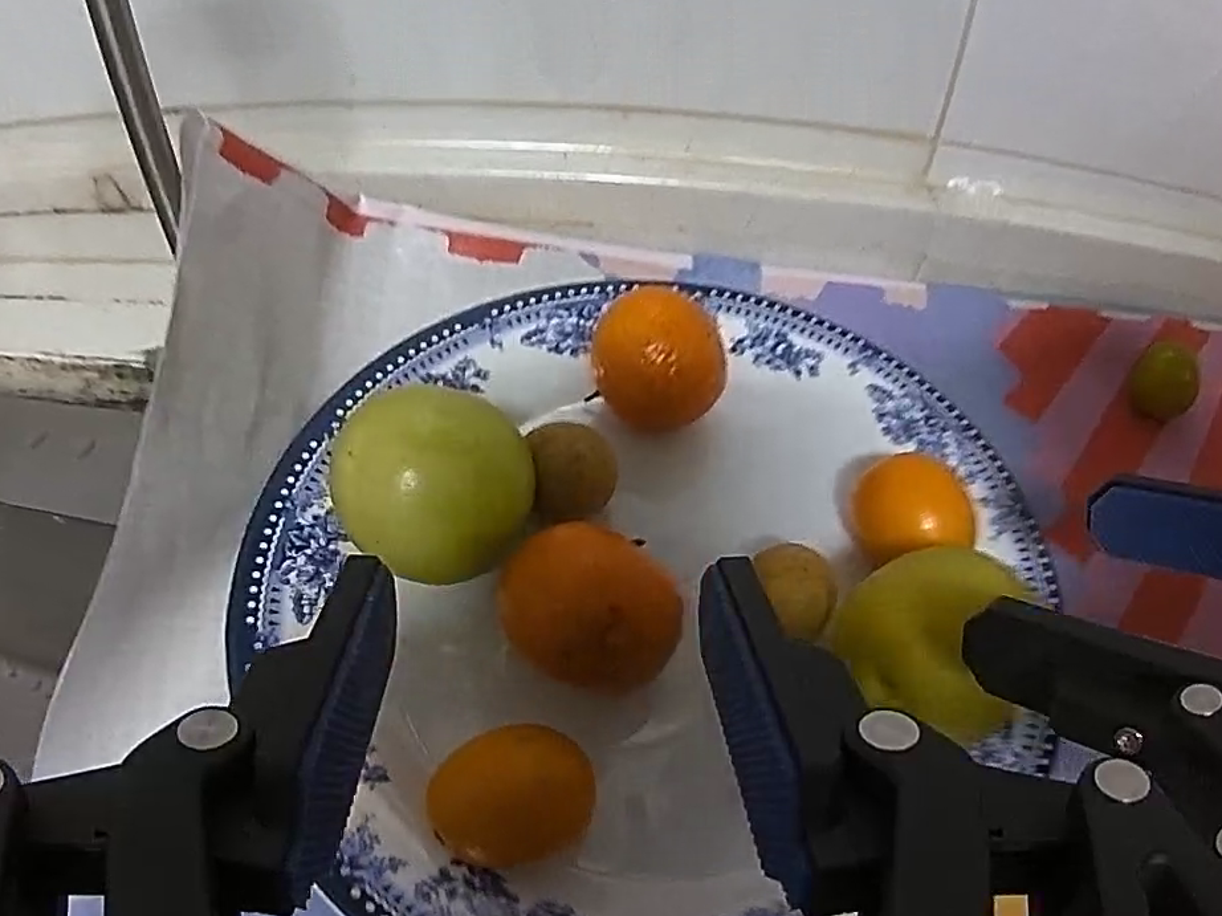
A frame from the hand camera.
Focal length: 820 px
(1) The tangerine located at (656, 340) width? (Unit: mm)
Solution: Roughly 39 mm.
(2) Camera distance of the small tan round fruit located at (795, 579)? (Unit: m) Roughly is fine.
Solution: About 0.18 m from the camera.
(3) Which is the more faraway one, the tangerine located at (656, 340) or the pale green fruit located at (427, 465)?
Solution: Probably the tangerine.
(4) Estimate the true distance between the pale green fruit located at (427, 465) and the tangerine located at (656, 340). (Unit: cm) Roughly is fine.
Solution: Looks like 8 cm.
